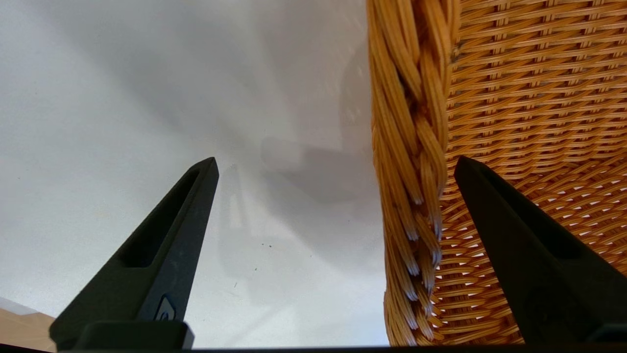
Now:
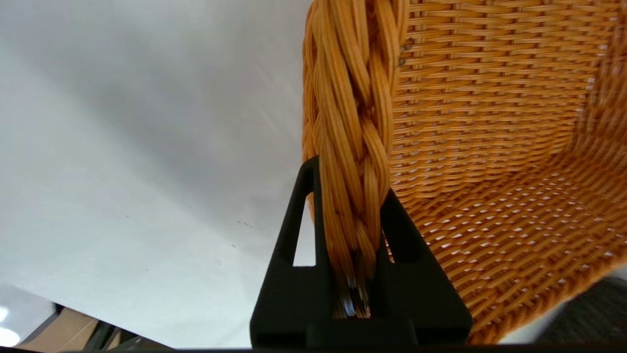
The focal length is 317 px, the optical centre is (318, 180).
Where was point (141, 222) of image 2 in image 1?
hidden
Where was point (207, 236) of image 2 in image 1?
[227, 258]
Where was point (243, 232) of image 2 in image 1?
[268, 255]
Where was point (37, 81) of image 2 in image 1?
[28, 74]
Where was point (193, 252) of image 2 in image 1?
[210, 274]
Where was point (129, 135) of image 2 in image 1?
[138, 142]
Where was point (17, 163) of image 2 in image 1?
[8, 171]
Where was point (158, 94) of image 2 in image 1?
[175, 95]
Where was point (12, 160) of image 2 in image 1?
[3, 166]
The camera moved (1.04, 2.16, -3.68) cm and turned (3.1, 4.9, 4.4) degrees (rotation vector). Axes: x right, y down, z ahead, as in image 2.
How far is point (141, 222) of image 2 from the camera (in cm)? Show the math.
Same point in image 1: hidden, so can't triangulate
Depth ≈ 19.1 cm
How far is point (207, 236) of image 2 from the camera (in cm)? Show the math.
Same point in image 1: (227, 258)
Lens distortion: small
Without the rotation = (227, 258) rotated by (-3.1, -4.9, -4.4) degrees = (202, 287)
Shift in y = 287 − 236 = 51 px
Pixels from centre = 287 − 180 = 107 px
Depth = (focal length × move down − pixels from centre × move ahead) ÷ shift = (317 × 2.16 − 107 × (-3.68)) ÷ 51 = (684.72 − (-393.76)) ÷ 51 = 1078.48 ÷ 51 = 21.1 cm
